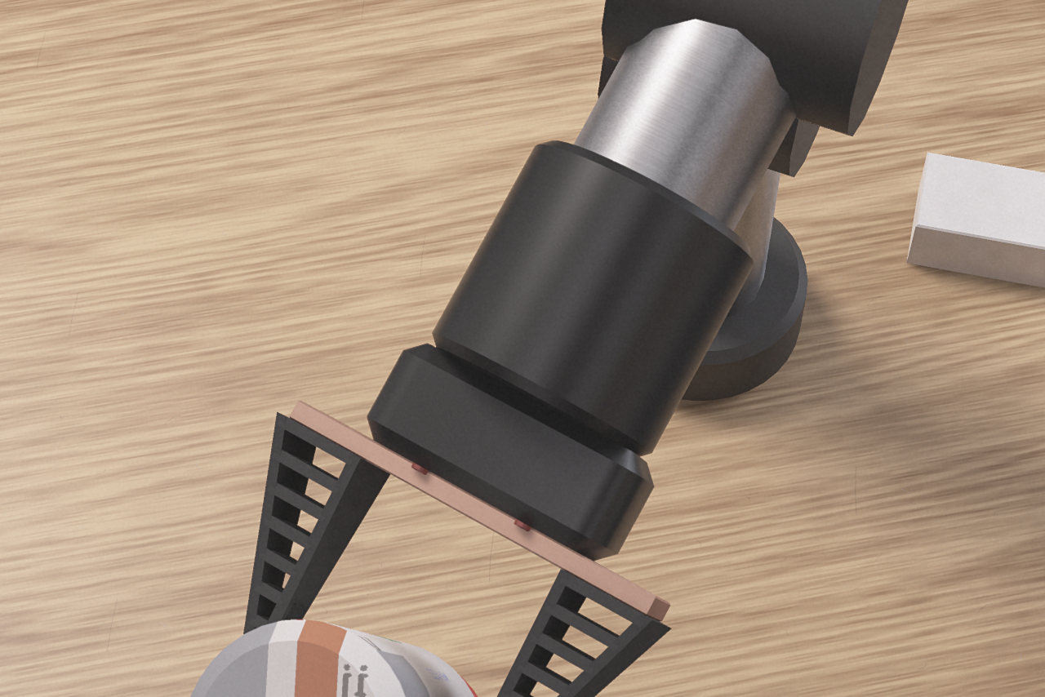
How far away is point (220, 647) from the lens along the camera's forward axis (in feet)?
2.967

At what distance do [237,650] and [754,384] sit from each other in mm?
396

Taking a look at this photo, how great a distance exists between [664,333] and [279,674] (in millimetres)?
138

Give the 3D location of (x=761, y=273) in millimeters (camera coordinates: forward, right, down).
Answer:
(947, 97, -31)

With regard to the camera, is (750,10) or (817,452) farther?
(817,452)

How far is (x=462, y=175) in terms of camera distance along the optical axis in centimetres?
103.5

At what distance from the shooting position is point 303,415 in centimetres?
66.2

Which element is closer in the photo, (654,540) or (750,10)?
(750,10)

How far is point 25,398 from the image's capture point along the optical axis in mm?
968

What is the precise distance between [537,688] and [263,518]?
262 mm

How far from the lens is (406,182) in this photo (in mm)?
1032

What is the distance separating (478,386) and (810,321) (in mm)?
371

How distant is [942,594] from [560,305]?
1.149 ft

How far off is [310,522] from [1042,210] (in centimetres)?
33.7

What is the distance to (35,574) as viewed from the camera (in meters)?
0.921

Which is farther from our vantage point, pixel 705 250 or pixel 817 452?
pixel 817 452

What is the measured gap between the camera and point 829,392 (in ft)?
3.188

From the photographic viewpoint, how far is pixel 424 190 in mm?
1030

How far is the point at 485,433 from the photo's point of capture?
64.3cm

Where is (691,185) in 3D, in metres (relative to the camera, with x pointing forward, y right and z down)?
(0.638, 0.046, -0.045)

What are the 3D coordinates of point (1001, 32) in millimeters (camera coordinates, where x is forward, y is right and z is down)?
(1084, 223, -147)
